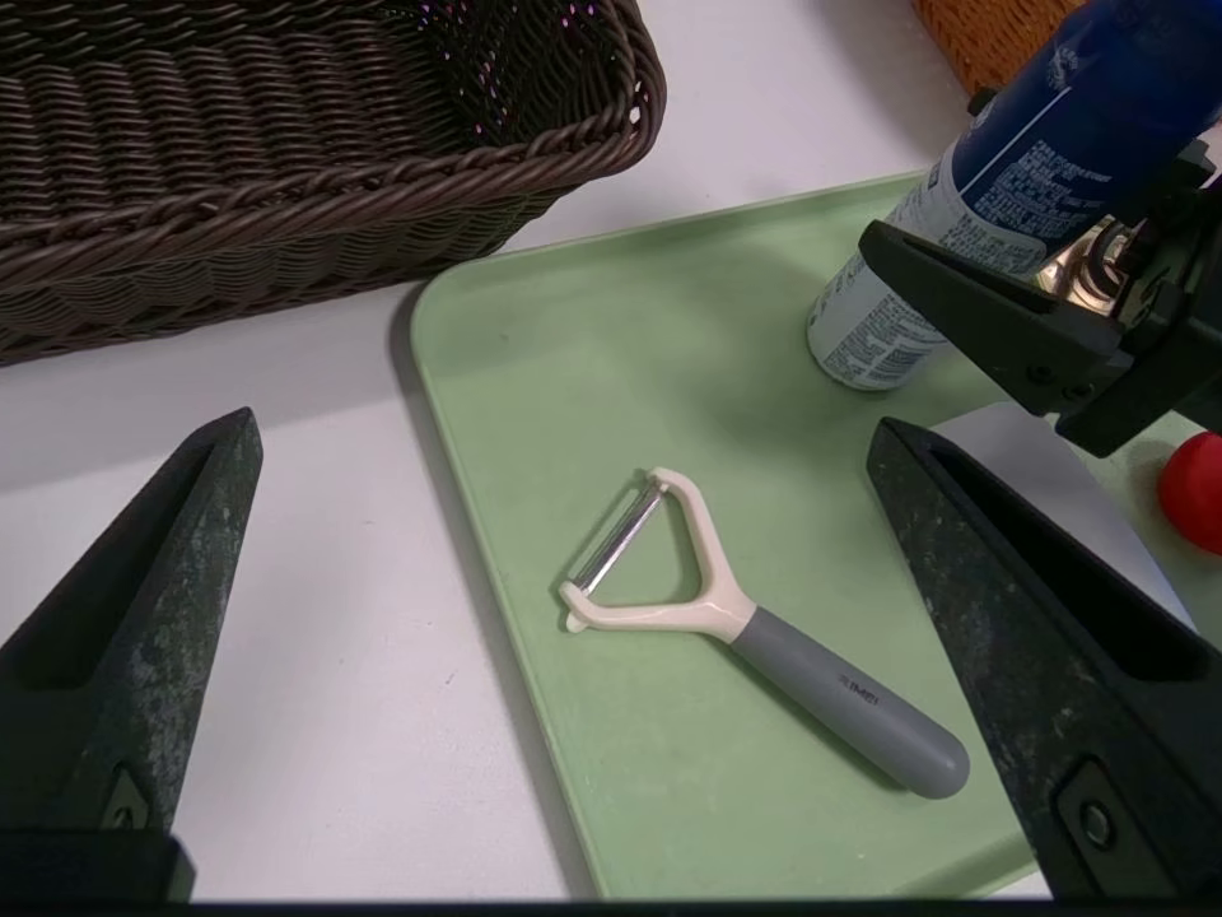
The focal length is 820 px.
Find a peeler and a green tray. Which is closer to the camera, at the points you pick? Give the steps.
Peeler: at (858, 708), depth ≈ 26.5 cm
Green tray: at (609, 348), depth ≈ 33.1 cm
Comparison: 26.5 < 33.1
Closer: peeler
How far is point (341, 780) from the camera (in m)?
0.258
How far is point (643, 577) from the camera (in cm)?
29.4
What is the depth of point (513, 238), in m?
0.347
